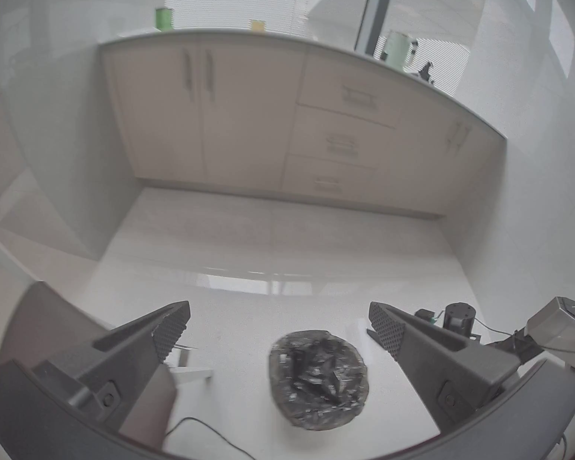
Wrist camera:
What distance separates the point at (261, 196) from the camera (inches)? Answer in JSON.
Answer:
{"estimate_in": 42.6}
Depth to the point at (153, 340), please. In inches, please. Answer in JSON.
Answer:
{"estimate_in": 2.4}
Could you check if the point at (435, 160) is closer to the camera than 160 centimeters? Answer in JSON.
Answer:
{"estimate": true}
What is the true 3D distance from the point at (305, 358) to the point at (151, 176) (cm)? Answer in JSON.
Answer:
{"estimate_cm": 104.2}
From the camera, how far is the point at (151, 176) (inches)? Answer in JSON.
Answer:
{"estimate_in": 33.1}
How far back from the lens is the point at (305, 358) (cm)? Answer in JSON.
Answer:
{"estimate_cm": 43.3}
